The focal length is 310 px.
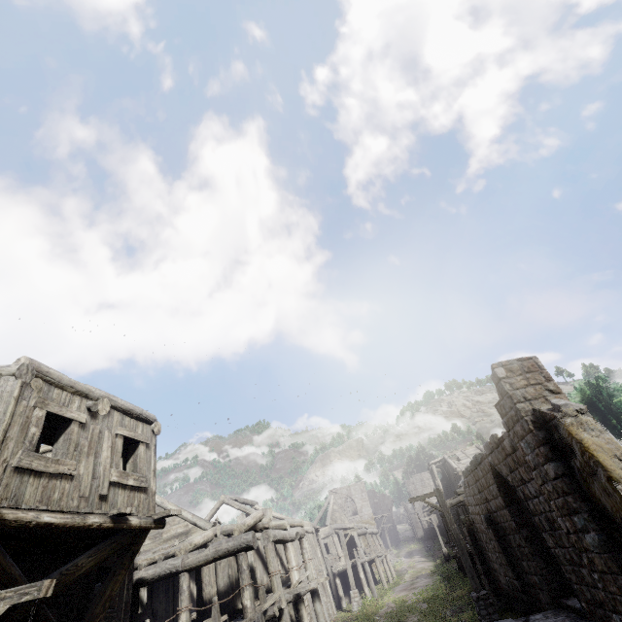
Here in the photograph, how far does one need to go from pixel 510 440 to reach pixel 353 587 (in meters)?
20.5

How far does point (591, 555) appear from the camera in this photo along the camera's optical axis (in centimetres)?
704

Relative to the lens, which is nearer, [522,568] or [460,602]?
[522,568]

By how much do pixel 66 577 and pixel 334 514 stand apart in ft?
108

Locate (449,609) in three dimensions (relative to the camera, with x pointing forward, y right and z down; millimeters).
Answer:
(15930, 7094, 15307)

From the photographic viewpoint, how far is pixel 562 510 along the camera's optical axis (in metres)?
7.67

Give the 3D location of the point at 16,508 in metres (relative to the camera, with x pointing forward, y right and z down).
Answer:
(5.72, -5.43, 3.64)

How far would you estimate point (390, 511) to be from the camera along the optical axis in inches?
2653

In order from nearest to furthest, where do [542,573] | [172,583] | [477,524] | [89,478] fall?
1. [89,478]
2. [542,573]
3. [172,583]
4. [477,524]

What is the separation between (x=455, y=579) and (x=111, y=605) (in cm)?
2418

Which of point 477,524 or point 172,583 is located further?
point 477,524

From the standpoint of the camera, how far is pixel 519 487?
10359 millimetres

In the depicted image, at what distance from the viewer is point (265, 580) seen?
15.8 metres

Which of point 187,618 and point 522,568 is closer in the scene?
point 187,618

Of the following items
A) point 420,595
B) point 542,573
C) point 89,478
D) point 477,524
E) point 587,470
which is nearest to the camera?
point 587,470

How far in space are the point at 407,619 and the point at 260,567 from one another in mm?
7874

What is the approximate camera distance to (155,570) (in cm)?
1191

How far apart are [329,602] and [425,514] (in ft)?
139

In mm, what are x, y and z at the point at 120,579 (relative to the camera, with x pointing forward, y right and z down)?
(8031, -4932, 6940)

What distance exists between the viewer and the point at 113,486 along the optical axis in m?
7.92

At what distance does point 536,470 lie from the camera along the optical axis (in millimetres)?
8273

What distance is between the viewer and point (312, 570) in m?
16.1

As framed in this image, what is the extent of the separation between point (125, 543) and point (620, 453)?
11.7m
